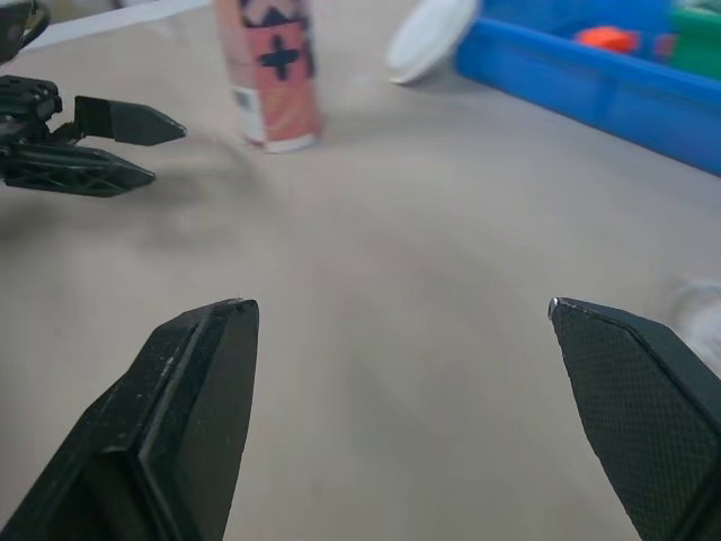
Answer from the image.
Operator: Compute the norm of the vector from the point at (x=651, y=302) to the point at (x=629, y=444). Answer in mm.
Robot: 180 millimeters
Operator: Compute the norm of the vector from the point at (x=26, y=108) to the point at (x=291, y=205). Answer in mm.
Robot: 170 millimeters
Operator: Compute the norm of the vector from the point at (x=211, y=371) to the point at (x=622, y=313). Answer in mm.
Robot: 73 millimeters
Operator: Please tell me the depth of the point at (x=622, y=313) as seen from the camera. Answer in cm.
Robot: 8.1 centimeters
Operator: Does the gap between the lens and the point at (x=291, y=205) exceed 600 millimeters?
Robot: no
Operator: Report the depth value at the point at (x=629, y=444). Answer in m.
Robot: 0.072 meters
